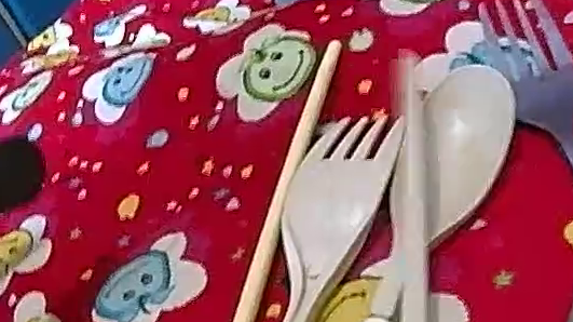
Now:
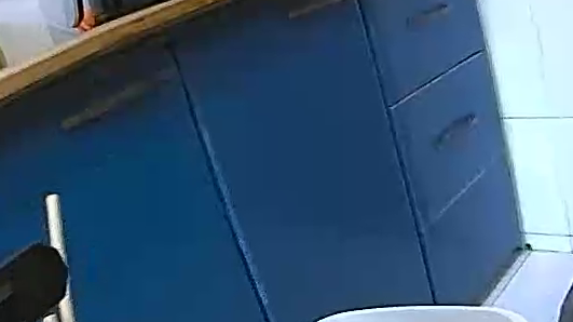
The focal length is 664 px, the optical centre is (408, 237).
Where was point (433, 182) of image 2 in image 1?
out of view
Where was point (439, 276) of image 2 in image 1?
out of view
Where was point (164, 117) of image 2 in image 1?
out of view
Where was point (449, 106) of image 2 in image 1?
out of view
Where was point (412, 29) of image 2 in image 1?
out of view
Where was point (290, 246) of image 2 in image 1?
out of view
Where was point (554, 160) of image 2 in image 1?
out of view
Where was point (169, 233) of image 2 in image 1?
out of view
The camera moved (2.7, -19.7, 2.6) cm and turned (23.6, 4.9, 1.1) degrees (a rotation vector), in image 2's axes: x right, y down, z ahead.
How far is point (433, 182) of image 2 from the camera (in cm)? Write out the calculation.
In image 1: out of view, so can't triangulate
Depth by eye ~ 125.0 cm
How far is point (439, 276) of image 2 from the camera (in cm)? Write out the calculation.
In image 1: out of view, so can't triangulate
Depth by eye ~ 130.4 cm
